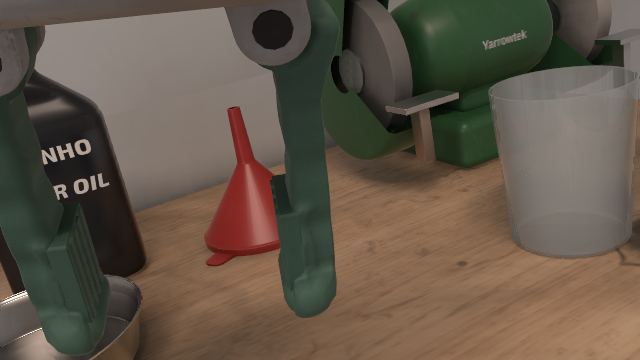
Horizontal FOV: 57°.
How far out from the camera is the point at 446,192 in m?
0.59

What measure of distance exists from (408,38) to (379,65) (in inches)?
2.68

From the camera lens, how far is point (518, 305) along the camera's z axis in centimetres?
38.5

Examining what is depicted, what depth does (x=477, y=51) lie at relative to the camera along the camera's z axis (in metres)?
0.61

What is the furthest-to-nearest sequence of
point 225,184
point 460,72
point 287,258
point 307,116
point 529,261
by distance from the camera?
point 225,184 → point 460,72 → point 529,261 → point 287,258 → point 307,116

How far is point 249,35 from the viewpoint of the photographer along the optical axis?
0.442ft

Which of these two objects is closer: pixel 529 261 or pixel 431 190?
pixel 529 261

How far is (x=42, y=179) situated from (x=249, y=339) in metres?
0.27

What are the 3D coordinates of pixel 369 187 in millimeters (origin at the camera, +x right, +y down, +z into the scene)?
(54, 8, 644)

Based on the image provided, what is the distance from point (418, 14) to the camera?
60.7cm

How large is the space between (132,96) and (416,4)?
0.34 m

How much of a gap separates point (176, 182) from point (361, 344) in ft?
1.41

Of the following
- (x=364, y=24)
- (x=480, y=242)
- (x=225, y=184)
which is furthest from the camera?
(x=225, y=184)

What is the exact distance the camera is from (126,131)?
70.0cm

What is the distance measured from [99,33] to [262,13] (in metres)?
0.60

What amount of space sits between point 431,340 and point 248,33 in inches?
11.08

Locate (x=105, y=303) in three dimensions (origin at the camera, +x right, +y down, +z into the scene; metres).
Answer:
(-0.068, 0.039, 0.186)

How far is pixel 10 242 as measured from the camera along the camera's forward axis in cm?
15.7

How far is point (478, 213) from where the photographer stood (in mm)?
528

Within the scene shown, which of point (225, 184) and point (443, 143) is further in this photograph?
point (225, 184)

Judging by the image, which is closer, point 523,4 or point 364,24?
point 364,24

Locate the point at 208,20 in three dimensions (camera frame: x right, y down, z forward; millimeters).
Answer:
(-135, -193, 718)

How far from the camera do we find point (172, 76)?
712 millimetres
